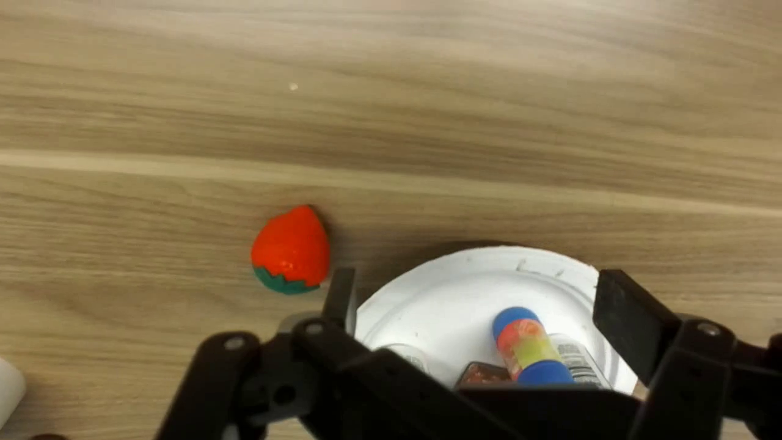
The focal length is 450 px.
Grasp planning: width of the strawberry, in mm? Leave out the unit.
43

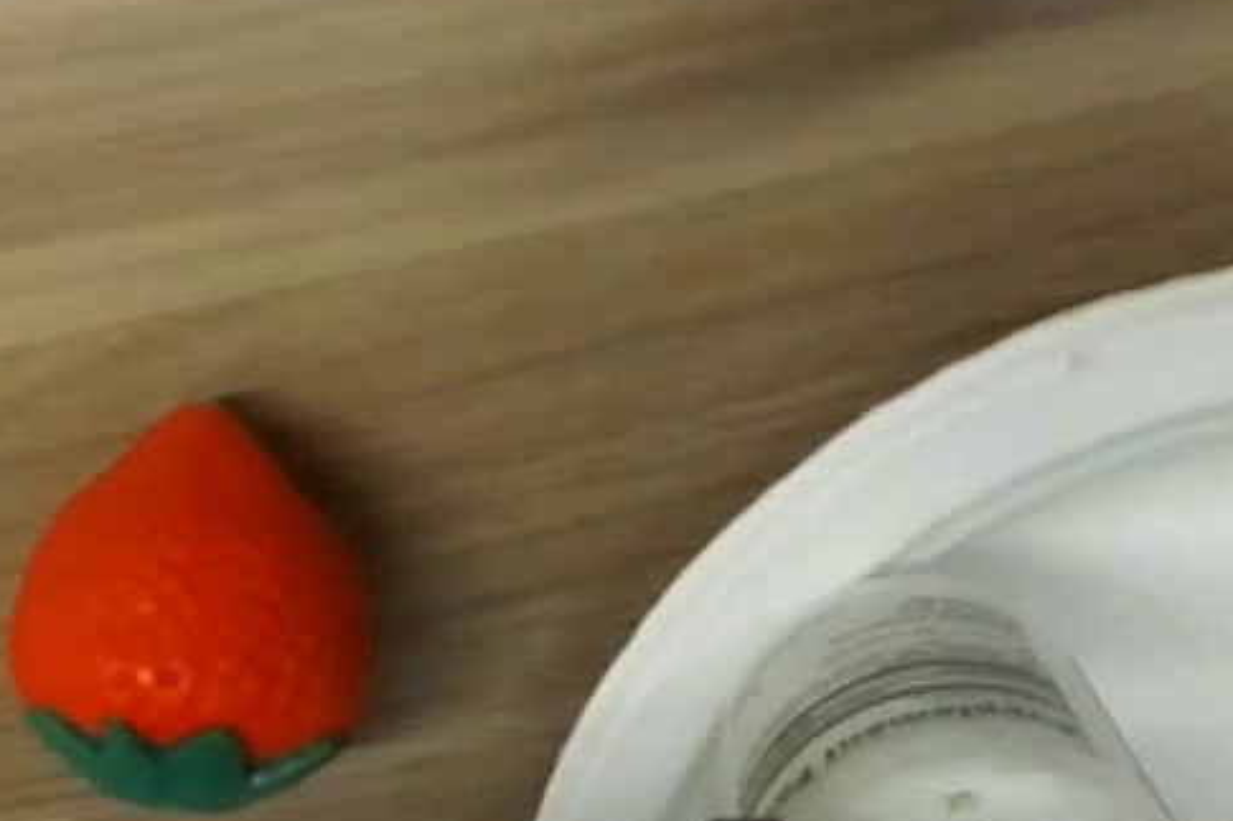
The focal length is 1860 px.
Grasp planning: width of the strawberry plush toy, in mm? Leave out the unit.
43

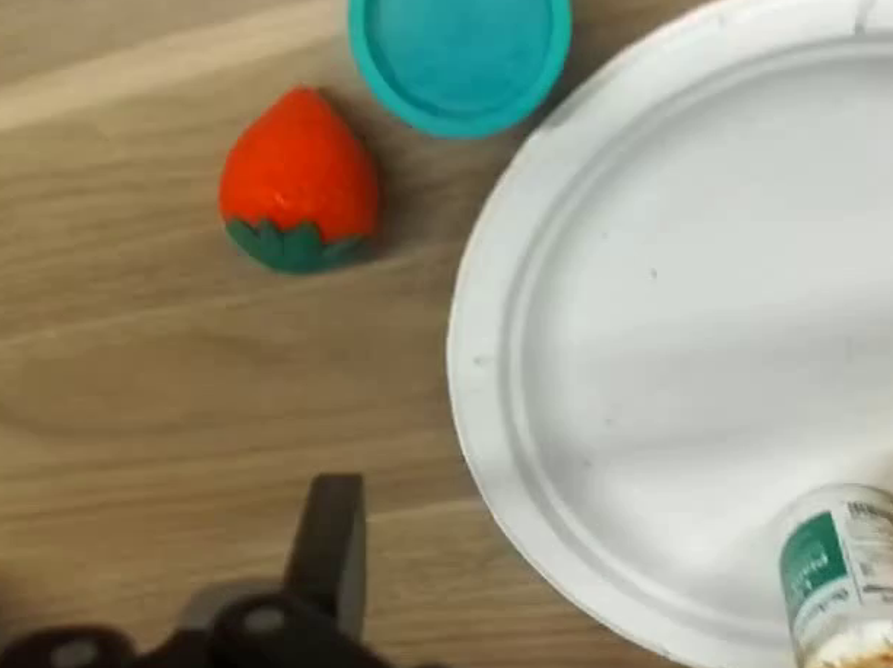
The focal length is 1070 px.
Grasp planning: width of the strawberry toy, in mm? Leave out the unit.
44

